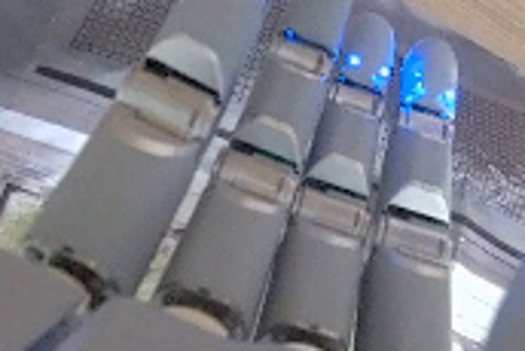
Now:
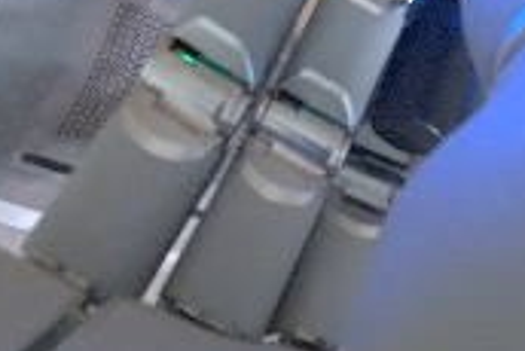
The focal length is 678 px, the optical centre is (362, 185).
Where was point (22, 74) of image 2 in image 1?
out of view
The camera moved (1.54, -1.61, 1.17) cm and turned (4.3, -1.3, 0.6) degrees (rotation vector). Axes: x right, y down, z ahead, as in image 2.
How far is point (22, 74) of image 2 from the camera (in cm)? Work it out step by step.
Match in image 1: out of view, so can't triangulate
Depth by eye ≈ 43.2 cm
